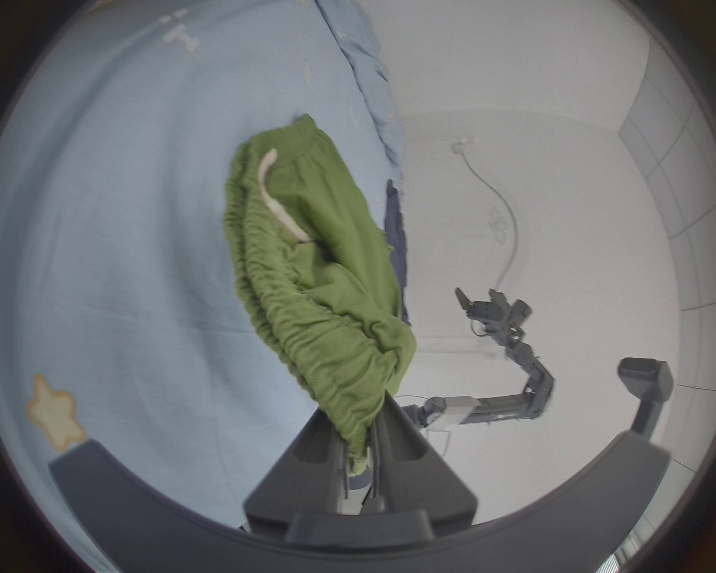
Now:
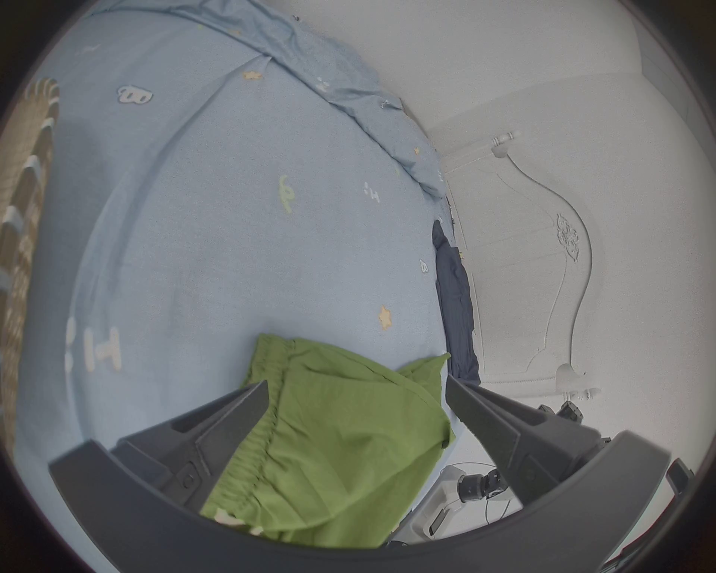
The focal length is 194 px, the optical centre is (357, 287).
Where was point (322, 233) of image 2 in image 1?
[321, 109]
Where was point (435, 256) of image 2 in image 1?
[386, 201]
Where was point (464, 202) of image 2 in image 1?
[416, 180]
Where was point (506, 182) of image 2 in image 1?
[455, 172]
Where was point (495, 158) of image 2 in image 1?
[451, 153]
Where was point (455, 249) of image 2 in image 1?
[400, 213]
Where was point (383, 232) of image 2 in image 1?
[355, 146]
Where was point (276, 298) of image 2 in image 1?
[290, 112]
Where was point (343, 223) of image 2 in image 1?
[333, 116]
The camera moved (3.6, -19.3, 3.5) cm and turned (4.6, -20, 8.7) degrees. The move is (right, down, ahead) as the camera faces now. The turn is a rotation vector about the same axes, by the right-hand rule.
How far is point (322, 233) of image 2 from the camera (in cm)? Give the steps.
Match in image 1: (321, 109)
Lens distortion: too large to triangulate
Depth by eye ≈ 24.0 cm
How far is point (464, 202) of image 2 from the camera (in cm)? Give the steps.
Match in image 1: (416, 180)
Lens distortion: too large to triangulate
Depth by eye ≈ 96.1 cm
